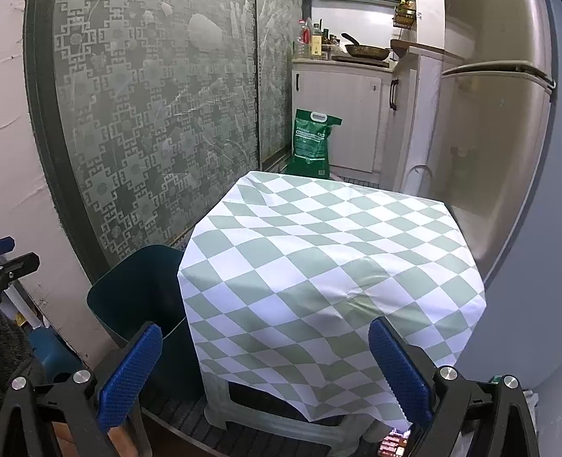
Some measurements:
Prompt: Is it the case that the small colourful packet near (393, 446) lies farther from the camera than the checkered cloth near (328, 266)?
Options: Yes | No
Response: Yes

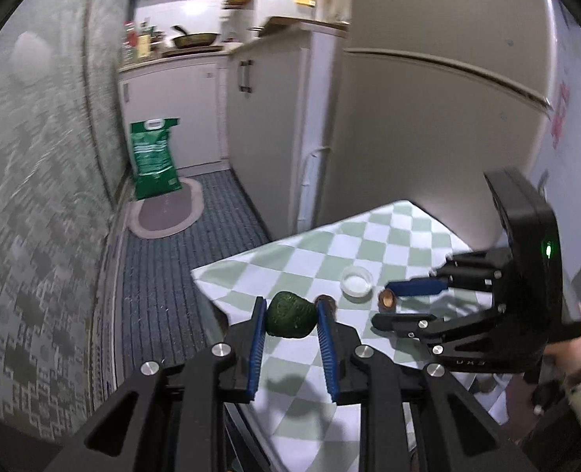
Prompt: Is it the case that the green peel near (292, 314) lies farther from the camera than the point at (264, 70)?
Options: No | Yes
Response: No

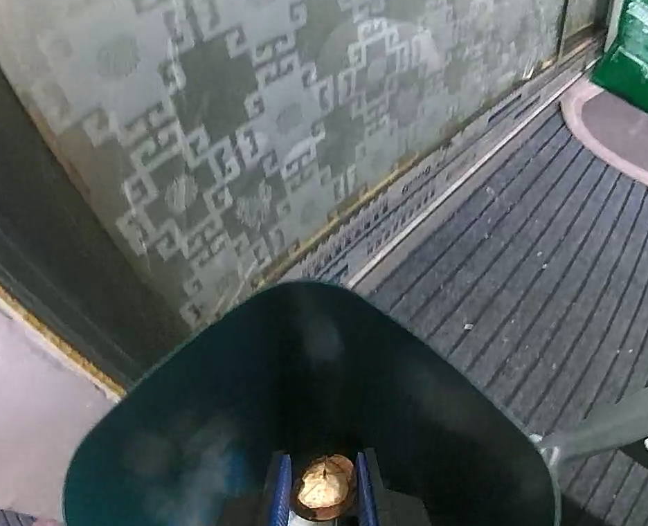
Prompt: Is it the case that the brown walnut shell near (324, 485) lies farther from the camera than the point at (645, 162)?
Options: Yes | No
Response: No

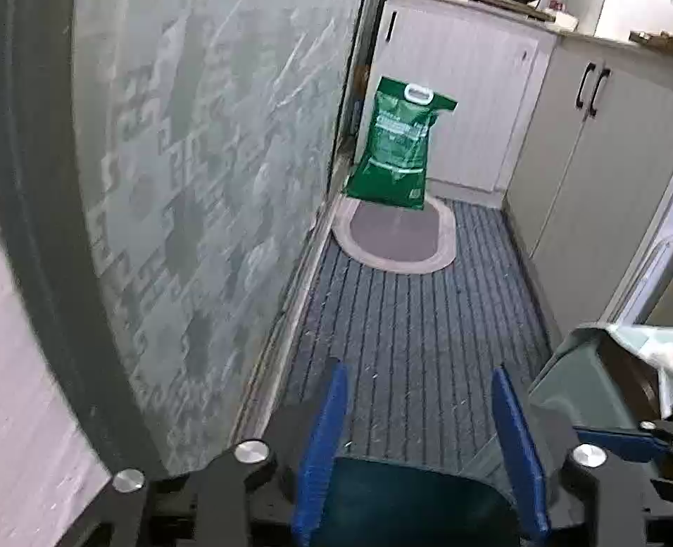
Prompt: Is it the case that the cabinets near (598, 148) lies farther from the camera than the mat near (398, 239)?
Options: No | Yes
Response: No

